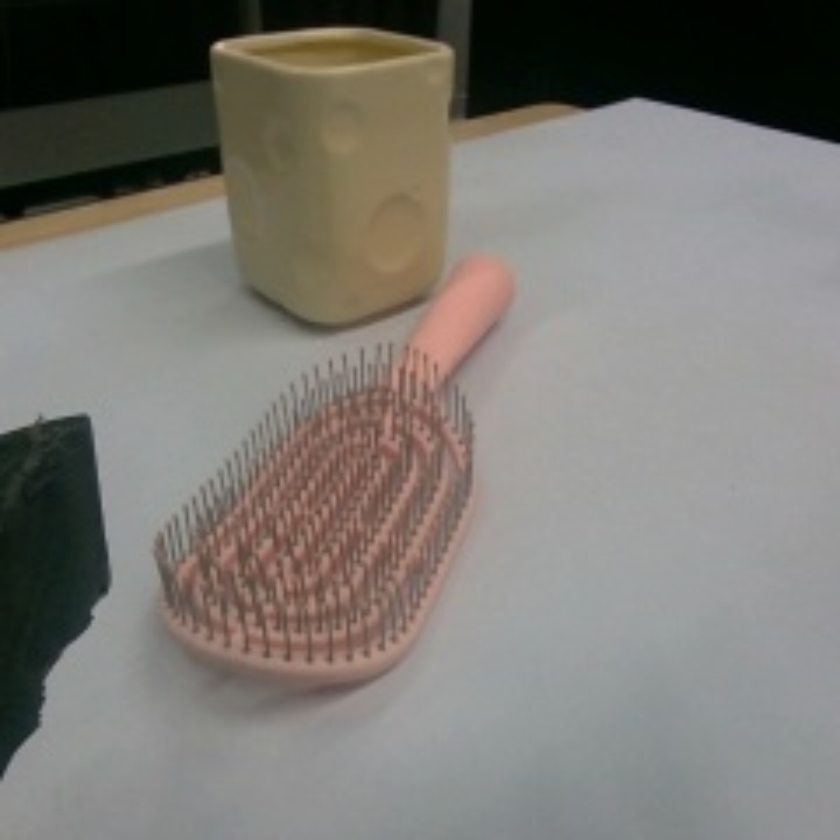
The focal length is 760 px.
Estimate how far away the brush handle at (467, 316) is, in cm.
31.4
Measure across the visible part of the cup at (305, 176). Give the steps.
True span ~ 9.7 cm
Edge pixels: (225, 176), (446, 176)
Apparent span = 446 - 225 = 221 px
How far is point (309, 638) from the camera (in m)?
0.188
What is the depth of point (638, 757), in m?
0.178
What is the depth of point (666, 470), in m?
0.265
